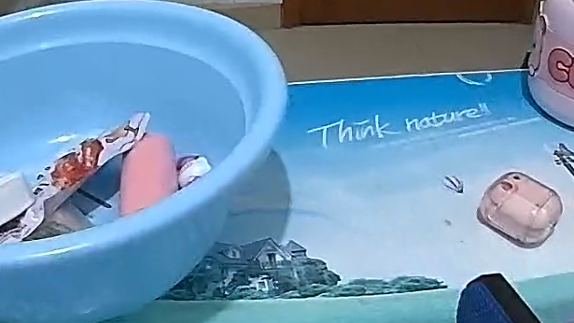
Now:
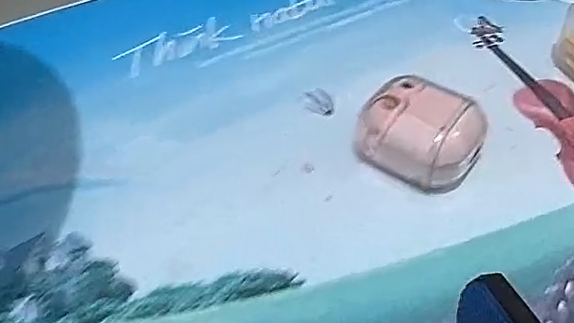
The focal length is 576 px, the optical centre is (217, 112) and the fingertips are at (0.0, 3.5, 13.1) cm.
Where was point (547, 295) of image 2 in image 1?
out of view
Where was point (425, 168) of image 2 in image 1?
[523, 229]
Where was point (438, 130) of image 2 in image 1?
[534, 206]
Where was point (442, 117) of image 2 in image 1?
[538, 198]
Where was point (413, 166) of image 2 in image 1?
[516, 228]
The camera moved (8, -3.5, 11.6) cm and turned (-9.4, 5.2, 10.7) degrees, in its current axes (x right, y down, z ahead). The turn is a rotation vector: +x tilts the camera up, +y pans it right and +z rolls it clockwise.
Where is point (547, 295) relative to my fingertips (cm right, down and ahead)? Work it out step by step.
In image 1: out of view, so can't triangulate
Depth: about 17.0 cm
Right of the camera: about 11.6 cm
Down from the camera: about 6.4 cm
From the fingertips = (right, down, depth) - fingertips = (11.6, 6.4, 17.0) - (0.0, 3.5, 13.1) = (11.6, 2.9, 3.9) cm
Between the fingers? no
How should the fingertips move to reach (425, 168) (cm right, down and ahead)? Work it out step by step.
In image 1: (523, 229)
Lens distortion: too large to triangulate
Depth: about 20.1 cm
Right of the camera: about 7.6 cm
Down from the camera: about 2.1 cm
From the fingertips = (right, down, depth) - fingertips = (7.6, 2.1, 20.1) - (0.0, 3.5, 13.1) = (7.6, -1.4, 7.0) cm
Between the fingers? no
